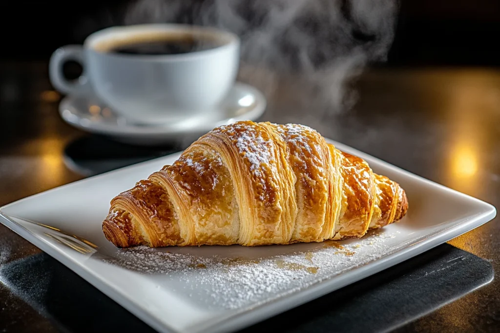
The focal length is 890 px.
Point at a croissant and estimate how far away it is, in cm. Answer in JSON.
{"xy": [255, 193], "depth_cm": 43.9}
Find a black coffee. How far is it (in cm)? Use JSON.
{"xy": [166, 46], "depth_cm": 62.4}
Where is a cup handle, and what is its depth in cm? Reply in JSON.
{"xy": [58, 72], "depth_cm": 64.4}
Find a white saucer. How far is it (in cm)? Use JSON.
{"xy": [161, 133], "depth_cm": 56.3}
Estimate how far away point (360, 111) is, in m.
0.675
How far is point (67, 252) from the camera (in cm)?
42.6
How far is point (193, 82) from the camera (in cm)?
59.3
